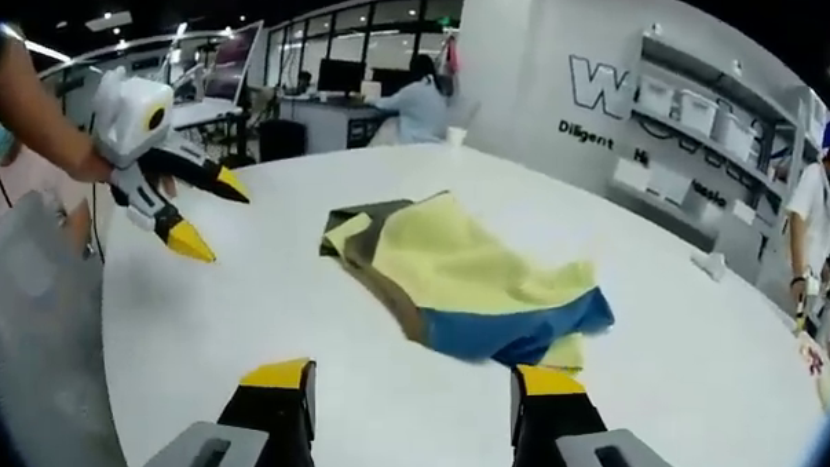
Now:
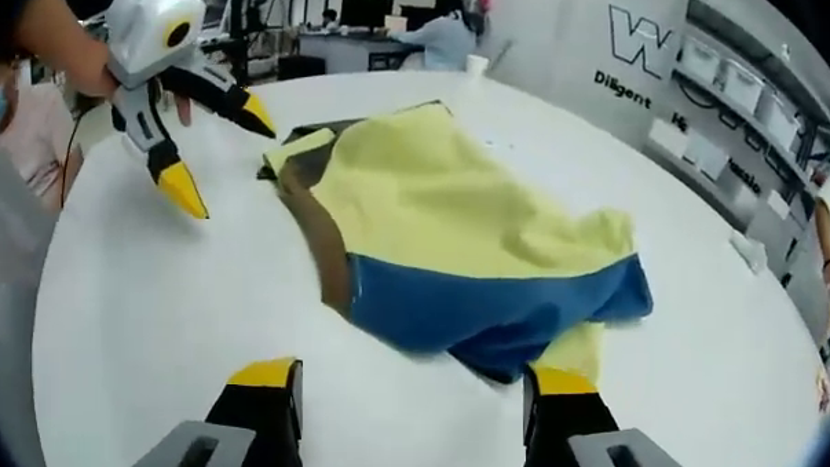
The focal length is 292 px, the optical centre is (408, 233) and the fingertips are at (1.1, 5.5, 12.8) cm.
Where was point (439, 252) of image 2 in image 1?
[471, 302]
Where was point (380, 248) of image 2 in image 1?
[435, 303]
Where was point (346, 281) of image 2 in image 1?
[421, 325]
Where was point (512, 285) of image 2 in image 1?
[520, 316]
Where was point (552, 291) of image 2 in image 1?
[546, 316]
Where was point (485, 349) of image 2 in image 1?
[511, 353]
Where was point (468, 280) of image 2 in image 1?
[492, 316]
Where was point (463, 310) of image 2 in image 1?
[494, 334]
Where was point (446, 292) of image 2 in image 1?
[482, 325]
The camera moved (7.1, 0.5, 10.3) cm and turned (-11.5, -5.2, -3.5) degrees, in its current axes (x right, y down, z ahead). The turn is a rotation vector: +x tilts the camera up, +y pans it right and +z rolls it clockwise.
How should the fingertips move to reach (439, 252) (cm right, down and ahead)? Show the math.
In image 1: (471, 302)
Lens distortion: small
Corrected for the turn = (471, 302) rotated by (11.5, 5.2, 3.5) degrees = (495, 248)
Shift in x = 495 - 439 = 56 px
Pixels from centre = 495 - 408 = 87 px
Depth = (focal length * move right - pixels from centre * move ahead) / shift = (292 * 7.1 - 87 * 10.3) / 56 = (2073.2 - 896.1) / 56 = 1177.1 / 56 = 21.0 cm
Right of the camera = (x - centre x) * depth / focal length = (439 - 408) * 21.0 / 292 = 2.2 cm
Down from the camera = (y - centre y) * depth / focal length = (252 - 233) * 21.0 / 292 = 1.4 cm
Offset = (right, down, depth) - fingertips = (2.2, 1.4, 21.0) - (1.1, 5.5, 12.8) = (1.1, -4.1, 8.2) cm
Between the fingers? no
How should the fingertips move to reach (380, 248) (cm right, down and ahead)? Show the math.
In image 1: (435, 303)
Lens distortion: small
Corrected for the turn = (435, 303) rotated by (11.5, 5.2, 3.5) degrees = (458, 246)
Shift in x = 458 - 380 = 78 px
Pixels from centre = 458 - 408 = 50 px
Depth = (focal length * move right - pixels from centre * move ahead) / shift = (292 * 7.1 - 50 * 10.3) / 78 = (2073.2 - 515) / 78 = 1558.2 / 78 = 20.0 cm
Right of the camera = (x - centre x) * depth / focal length = (380 - 408) * 20.0 / 292 = -1.9 cm
Down from the camera = (y - centre y) * depth / focal length = (248 - 233) * 20.0 / 292 = 1.0 cm
Offset = (right, down, depth) - fingertips = (-1.9, 1.0, 20.0) - (1.1, 5.5, 12.8) = (-3.0, -4.5, 7.2) cm
Between the fingers? no
